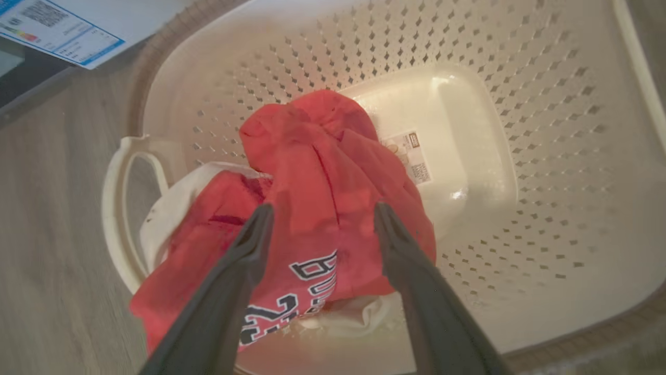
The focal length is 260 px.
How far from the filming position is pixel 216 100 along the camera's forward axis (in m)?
0.21

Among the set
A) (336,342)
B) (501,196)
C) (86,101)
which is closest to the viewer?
(336,342)

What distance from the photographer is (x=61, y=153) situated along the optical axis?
400 millimetres

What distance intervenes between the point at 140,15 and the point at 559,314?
41.6 centimetres

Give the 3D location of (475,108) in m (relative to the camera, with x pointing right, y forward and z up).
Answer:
(0.139, 0.245, 0.069)

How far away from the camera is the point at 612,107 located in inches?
5.12

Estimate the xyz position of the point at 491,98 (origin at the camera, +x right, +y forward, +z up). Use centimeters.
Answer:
(13.9, 21.9, 7.1)

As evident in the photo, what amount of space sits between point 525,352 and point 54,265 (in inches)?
24.49

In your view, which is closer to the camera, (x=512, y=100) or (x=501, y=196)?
(x=512, y=100)

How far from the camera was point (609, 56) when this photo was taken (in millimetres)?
124

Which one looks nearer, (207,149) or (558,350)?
(558,350)

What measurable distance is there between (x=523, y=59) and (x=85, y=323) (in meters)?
0.65

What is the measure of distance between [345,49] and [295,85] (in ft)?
0.17

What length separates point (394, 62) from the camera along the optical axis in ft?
0.72

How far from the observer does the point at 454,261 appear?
0.797 feet

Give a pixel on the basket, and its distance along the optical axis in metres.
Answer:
(546,130), 0.178 metres

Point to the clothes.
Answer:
(312, 156)

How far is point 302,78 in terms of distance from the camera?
221 mm

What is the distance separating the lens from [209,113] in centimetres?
20.6
